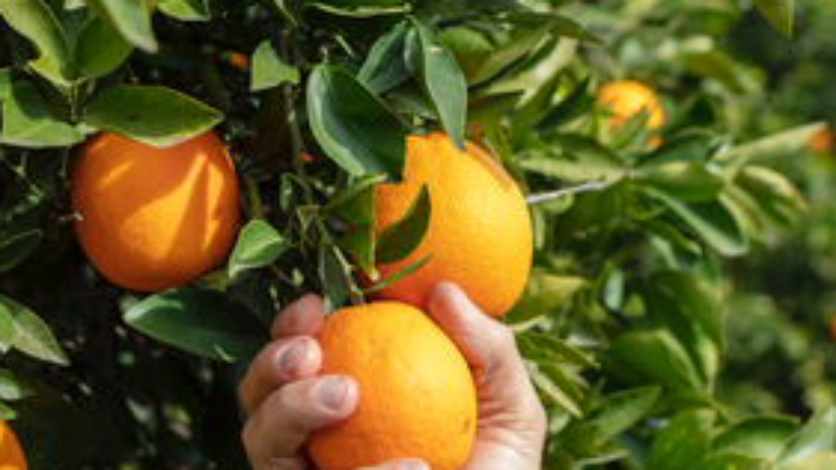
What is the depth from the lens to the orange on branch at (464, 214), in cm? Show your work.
Opposite edges: (424, 135), (423, 309)
Real size parallel to the image plane ≈ 11.0 cm
Apparent size = √((424 − 423)² + (309 − 135)²) = 174 px
Focal length ≈ 1210 px
Distance = focal length × real size ÷ apparent size = 1210 × 11.0 ÷ 174 = 76.5 cm
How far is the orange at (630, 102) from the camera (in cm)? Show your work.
Opposite edges: (599, 105), (661, 105)
Real size parallel to the image plane ≈ 6.6 cm
Apparent size = 661 − 599 = 62 px
Distance = focal length × real size ÷ apparent size = 1210 × 6.6 ÷ 62 = 128.8 cm
